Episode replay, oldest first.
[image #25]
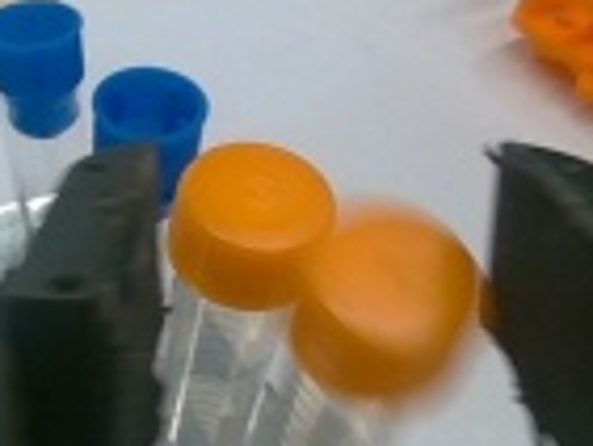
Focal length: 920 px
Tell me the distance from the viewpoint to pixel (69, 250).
Approx. 81 mm.
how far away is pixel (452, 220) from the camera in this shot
Approx. 320 mm.
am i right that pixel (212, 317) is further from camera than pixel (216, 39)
No.
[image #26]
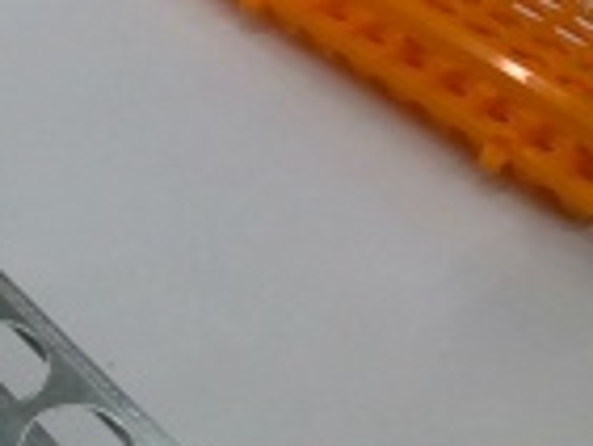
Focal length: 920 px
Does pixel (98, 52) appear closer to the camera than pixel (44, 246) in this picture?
No.
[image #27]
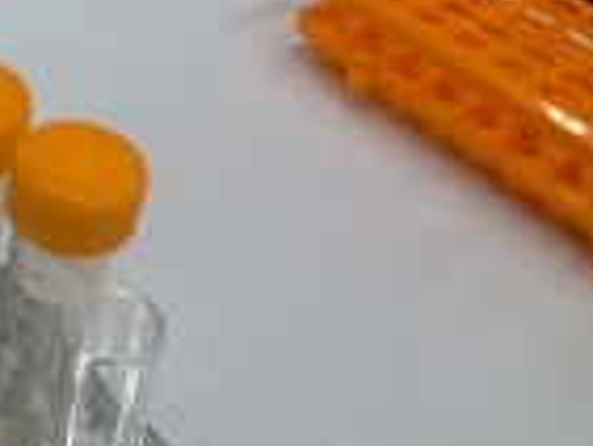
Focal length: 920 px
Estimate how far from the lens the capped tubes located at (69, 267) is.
Approx. 139 mm.
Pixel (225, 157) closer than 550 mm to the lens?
Yes.
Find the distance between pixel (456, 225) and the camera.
Approx. 377 mm.
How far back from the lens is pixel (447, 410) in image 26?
Approx. 285 mm.
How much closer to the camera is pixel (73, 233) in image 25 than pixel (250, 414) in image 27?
190 mm.
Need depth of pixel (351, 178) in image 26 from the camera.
Approx. 362 mm.
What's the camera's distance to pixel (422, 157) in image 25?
Approx. 342 mm.
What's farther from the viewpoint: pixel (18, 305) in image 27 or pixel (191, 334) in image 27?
Pixel (191, 334) in image 27.
